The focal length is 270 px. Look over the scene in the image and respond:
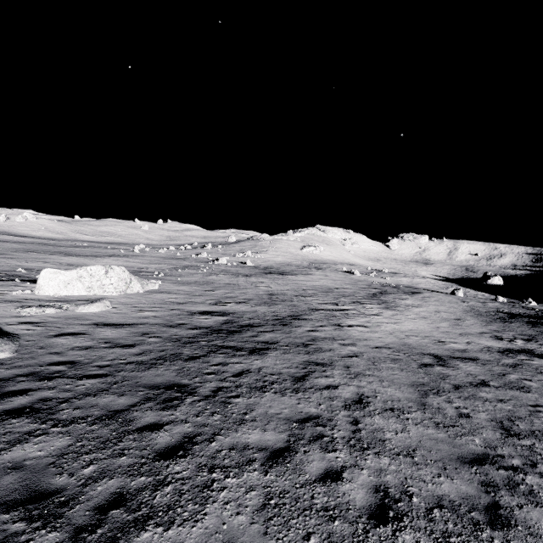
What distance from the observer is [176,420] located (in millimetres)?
6723

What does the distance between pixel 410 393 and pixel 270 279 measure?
29.8 metres

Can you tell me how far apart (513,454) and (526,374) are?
832cm

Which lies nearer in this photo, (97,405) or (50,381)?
(97,405)

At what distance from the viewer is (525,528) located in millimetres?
4773

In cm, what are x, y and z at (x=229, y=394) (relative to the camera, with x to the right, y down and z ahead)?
(-127, 373, 820)

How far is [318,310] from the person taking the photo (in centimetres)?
2248

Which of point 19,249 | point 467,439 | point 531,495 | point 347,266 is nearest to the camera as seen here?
point 531,495

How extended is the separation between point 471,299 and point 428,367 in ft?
112

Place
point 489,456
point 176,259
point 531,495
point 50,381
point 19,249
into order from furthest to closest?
point 176,259
point 19,249
point 50,381
point 489,456
point 531,495

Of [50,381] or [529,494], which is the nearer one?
[529,494]

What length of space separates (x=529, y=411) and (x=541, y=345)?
44.4ft

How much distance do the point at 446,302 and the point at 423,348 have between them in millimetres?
22831

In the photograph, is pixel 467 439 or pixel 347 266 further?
pixel 347 266

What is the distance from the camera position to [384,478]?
559 cm

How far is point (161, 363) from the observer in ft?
32.5

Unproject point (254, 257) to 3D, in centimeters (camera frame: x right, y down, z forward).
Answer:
(-446, -377, 7312)

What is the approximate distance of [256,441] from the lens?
20.5ft

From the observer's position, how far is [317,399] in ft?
28.1

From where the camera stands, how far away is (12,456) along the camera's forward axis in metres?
5.14

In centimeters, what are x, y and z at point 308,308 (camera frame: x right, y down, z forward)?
(313, 313, 2302)

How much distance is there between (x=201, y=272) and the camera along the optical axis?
39.2 m

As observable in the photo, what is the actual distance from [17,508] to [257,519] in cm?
370
